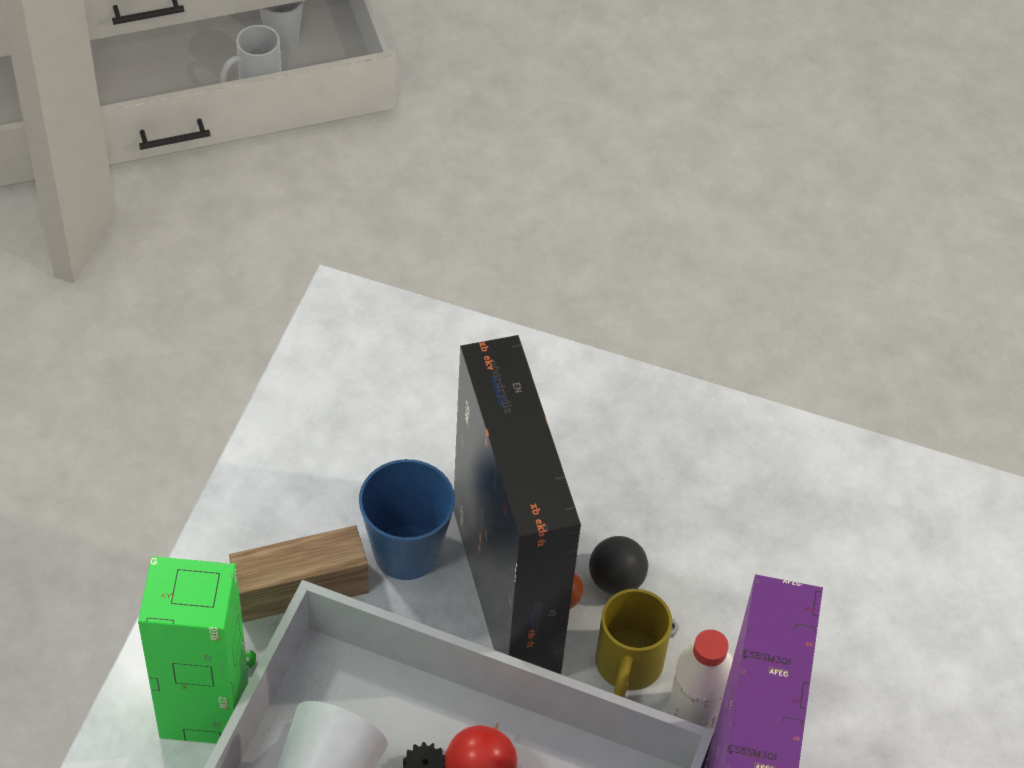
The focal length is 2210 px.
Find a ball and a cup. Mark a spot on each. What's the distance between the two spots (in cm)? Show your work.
Ball: at (618, 564), depth: about 208.1 cm
Cup: at (406, 513), depth: about 214.2 cm
Gap across the image: about 20.7 cm
Depth gap = 214.2 - 208.1 = 6.1 cm
Straight-line distance = sqrt(gap across the image^2 + depth gap^2) = sqrt(20.7^2 + 6.1^2) = 21.6 cm
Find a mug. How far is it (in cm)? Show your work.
Location: (633, 640)
Edges: (624, 697), (642, 589)
Apparent size = sqrt((642 - 624)^2 + (697 - 589)^2) = 109 px
Physical size: about 10.1 cm
Depth = focal length * physical size / apparent size = 2210 * 10.1 / 109 = 204.8 cm
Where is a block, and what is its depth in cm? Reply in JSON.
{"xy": [297, 563], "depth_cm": 206.4}
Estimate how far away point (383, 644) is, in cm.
205.1
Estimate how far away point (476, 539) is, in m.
2.062
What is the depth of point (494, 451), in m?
1.887
